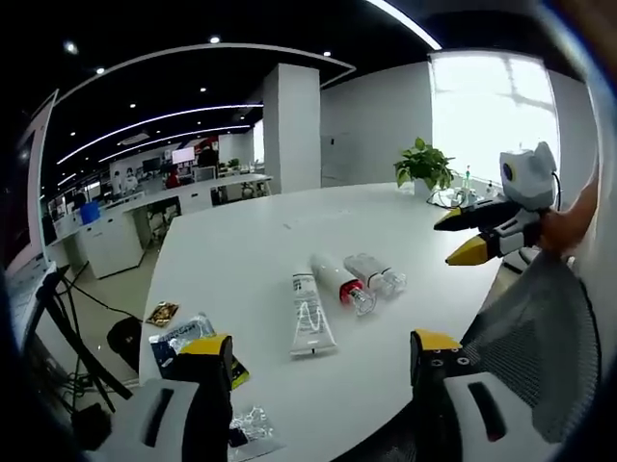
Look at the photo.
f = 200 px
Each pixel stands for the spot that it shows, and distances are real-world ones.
A straight line from the spot at (310, 68) to the spot at (319, 287) would be 329 cm long.
A straight line from the spot at (271, 249) to the spot at (274, 132) would be 258 cm long.
A straight line from the spot at (379, 213) to the spot at (299, 104) would be 249 cm long.
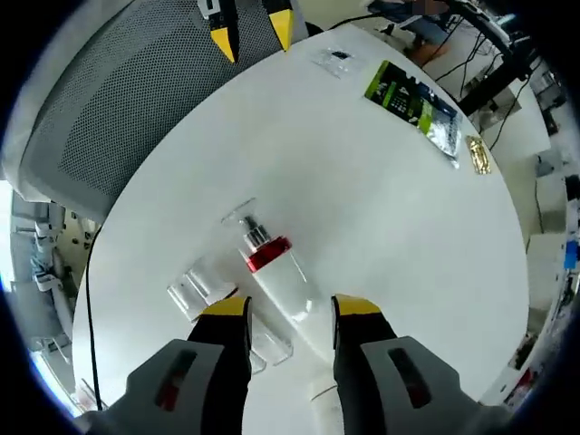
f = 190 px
A straight line from the spot at (179, 256) to the spot at (413, 229) would be 25 cm long.
A straight line from the spot at (223, 159) to the spot at (352, 305) would be 17 cm long.
A straight line from the spot at (192, 141) to the spot at (353, 260) would be 21 cm long.
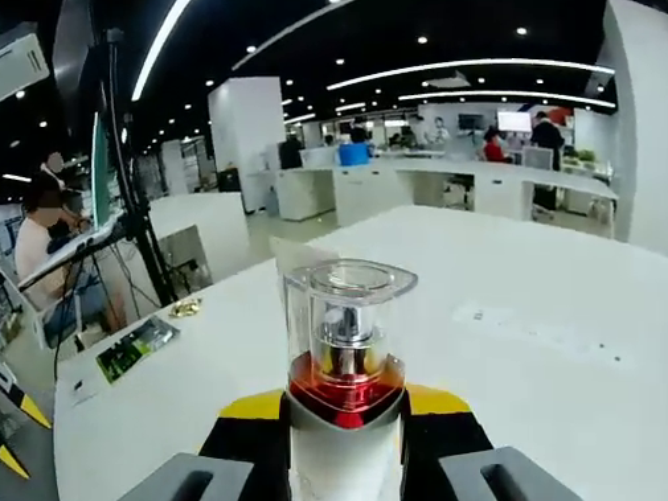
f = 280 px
A straight line from the spot at (304, 401) to the spot at (499, 85) would be 638 cm long.
A straight line from the spot at (179, 327) to the spot at (315, 113) would be 591 cm long.
A straight line from the spot at (323, 246) to the spot at (435, 385) would be 49 cm long.
